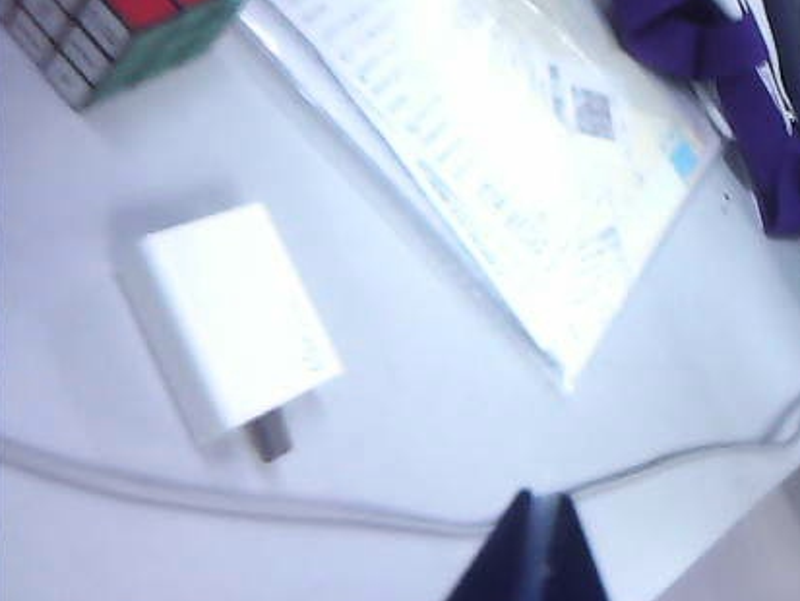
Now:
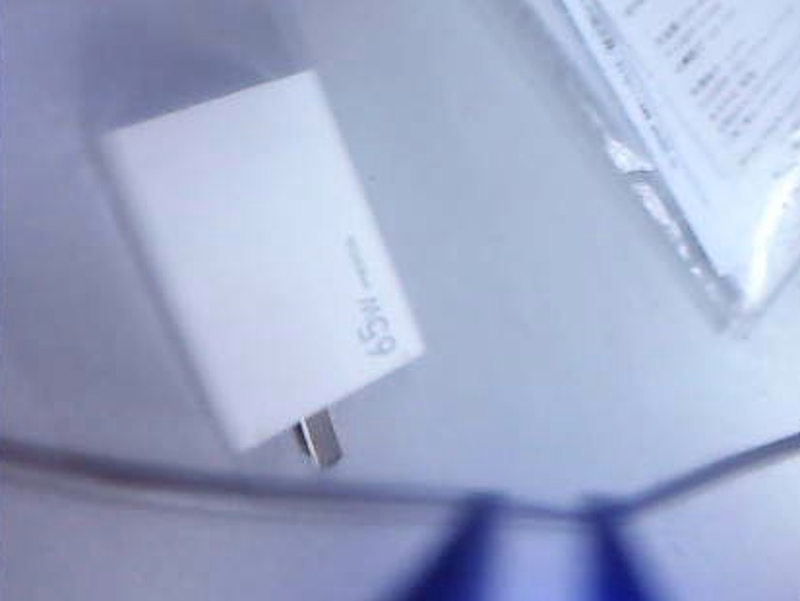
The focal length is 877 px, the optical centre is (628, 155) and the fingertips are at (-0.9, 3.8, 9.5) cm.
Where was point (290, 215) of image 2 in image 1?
[254, 285]
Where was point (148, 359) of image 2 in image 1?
[151, 404]
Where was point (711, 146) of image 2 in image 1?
[523, 260]
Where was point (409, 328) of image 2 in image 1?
[333, 357]
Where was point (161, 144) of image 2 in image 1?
[175, 240]
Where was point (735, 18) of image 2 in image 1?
[527, 179]
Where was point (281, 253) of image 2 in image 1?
[250, 307]
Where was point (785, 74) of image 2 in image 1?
[566, 214]
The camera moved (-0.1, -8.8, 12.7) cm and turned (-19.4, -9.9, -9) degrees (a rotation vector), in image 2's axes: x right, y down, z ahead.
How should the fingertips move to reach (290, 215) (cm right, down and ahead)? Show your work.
Same point in image 1: (254, 285)
Lens distortion: small
Without the rotation = (254, 285) rotated by (19.4, 9.9, 9) degrees = (426, -60)
Shift in y = -60 - 215 = -275 px
Pixels from centre = -60 - 155 = -215 px
Depth = (focal length · move down - pixels from centre · move ahead) / shift = (877 · (-8.8) - (-215) · 12.7) / (-275) = (-7717.6 - (-2730.5)) / (-275) = -4987.1 / (-275) = 18.1 cm
Right of the camera = (x - centre x) · depth / focal length = (290 - 628) · 18.1 / 877 = -7.0 cm
Down from the camera = (y - centre y) · depth / focal length = (215 - 155) · 18.1 / 877 = 1.2 cm
From the fingertips = (right, down, depth) - fingertips = (-7.0, 1.2, 18.1) - (-0.9, 3.8, 9.5) = (-6.1, -2.6, 8.6) cm
Would closing now pinch that exact spot? no
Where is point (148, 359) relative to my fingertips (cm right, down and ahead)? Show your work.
Same point in image 1: (151, 404)
Lens distortion: small
Without the rotation = (151, 404) rotated by (19.4, 9.9, 9) degrees = (334, 36)
Shift in y = 36 - 359 = -323 px
Pixels from centre = 36 - 155 = -119 px
Depth = (focal length · move down - pixels from centre · move ahead) / shift = (877 · (-8.8) - (-119) · 12.7) / (-323) = (-7717.6 - (-1511.3)) / (-323) = -6206.3 / (-323) = 19.2 cm
Right of the camera = (x - centre x) · depth / focal length = (148 - 628) · 19.2 / 877 = -10.5 cm
Down from the camera = (y - centre y) · depth / focal length = (359 - 155) · 19.2 / 877 = 4.5 cm
From the fingertips = (right, down, depth) - fingertips = (-10.5, 4.5, 19.2) - (-0.9, 3.8, 9.5) = (-9.6, 0.7, 9.7) cm
Would closing now pinch that exact spot? no
